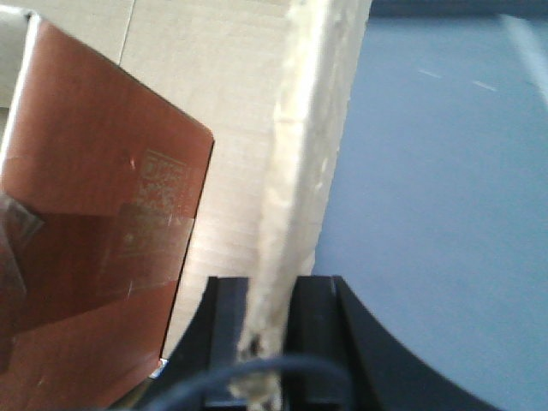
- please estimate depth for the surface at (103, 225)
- The depth is 17 centimetres.
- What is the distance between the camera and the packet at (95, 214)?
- Somewhere near 17 centimetres.
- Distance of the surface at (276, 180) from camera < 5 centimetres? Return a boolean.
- false
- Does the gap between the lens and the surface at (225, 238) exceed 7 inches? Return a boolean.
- true
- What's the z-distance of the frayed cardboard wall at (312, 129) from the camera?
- It's about 9 centimetres away.
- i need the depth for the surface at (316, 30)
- 8 centimetres or so.
